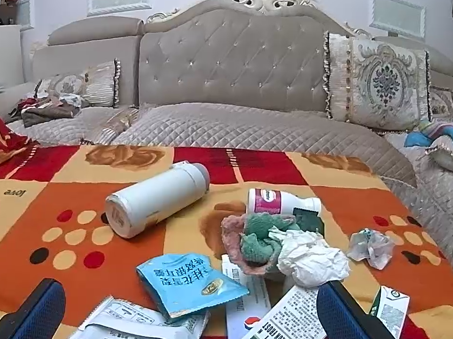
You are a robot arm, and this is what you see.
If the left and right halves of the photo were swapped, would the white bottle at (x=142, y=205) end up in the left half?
no
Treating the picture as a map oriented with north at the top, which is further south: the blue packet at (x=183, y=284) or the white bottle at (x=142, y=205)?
the blue packet
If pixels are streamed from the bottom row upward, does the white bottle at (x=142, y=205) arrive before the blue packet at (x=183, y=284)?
no
